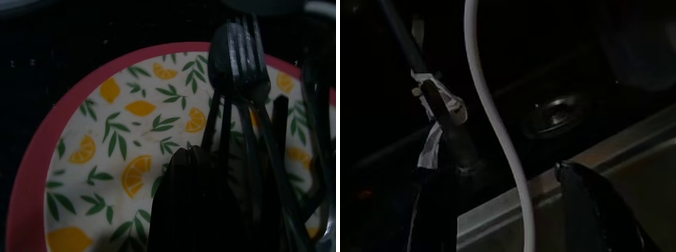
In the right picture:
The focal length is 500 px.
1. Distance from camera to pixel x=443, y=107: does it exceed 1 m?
No.
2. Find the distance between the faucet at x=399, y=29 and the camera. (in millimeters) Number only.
447
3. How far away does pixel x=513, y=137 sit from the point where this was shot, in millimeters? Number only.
515
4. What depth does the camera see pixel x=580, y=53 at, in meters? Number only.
0.551
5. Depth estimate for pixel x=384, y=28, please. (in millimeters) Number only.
504
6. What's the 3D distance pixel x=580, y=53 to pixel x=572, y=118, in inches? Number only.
3.5
